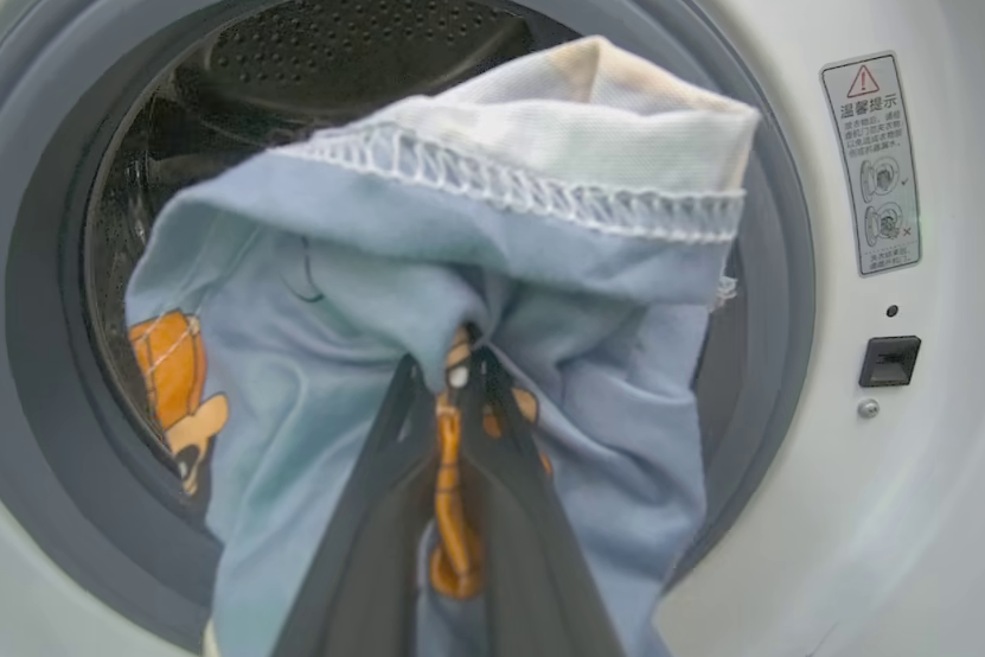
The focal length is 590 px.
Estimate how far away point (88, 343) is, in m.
0.272
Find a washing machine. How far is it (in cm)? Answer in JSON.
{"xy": [25, 29], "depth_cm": 16.7}
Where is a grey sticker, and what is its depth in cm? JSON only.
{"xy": [863, 88], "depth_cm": 19.4}
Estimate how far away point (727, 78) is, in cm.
18.8
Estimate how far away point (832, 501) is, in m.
0.254
